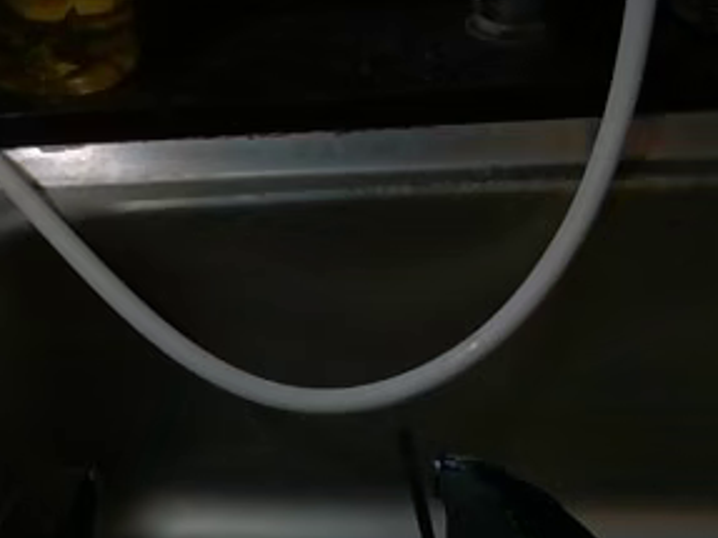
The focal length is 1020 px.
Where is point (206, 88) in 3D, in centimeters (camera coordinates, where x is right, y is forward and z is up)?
(-6.7, 43.9, 7.8)

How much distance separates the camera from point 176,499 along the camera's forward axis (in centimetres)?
48.6

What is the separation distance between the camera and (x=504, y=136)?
16.57 inches

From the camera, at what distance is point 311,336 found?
1.471ft

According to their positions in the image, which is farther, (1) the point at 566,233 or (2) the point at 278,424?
(2) the point at 278,424

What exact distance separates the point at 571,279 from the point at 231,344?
14.5 centimetres

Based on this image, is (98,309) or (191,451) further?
(191,451)

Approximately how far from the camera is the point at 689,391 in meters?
0.456

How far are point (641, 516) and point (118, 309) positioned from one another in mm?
259

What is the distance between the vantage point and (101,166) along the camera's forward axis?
0.426m

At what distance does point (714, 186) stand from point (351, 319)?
14.9cm

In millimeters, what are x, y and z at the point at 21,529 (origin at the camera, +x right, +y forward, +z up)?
(-30, 84, -23)

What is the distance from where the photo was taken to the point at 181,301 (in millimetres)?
438

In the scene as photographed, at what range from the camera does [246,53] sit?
0.458 m

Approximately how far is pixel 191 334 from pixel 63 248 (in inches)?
2.86

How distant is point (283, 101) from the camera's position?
0.429 metres

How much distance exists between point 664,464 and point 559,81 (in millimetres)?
180

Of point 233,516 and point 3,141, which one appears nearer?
point 3,141

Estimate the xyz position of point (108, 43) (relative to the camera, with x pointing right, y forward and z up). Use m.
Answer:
(-0.110, 0.438, 0.099)

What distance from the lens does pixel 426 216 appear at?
424 millimetres

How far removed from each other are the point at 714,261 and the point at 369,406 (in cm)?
14.6
